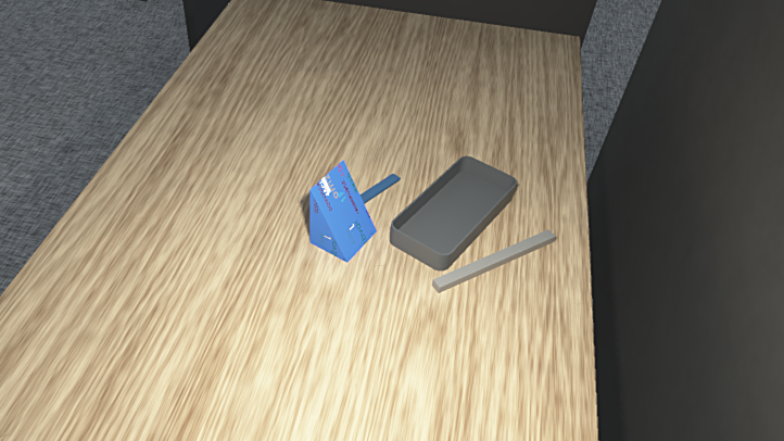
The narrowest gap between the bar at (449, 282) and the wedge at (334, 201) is 0.122 meters.
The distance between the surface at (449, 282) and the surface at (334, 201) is 0.200 meters.
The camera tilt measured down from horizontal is 44°.
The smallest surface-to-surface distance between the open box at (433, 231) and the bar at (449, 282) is 0.014 meters.
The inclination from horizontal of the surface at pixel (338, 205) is 58°.
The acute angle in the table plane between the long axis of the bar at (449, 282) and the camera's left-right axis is 33°.
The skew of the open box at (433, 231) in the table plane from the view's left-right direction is 55°.
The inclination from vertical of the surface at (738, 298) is 0°.
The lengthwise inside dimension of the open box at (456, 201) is 0.219 meters.
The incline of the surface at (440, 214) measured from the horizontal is 0°.
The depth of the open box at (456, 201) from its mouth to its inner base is 0.032 meters.
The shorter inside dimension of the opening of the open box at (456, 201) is 0.099 meters.
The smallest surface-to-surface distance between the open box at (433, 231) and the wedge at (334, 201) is 0.022 meters.
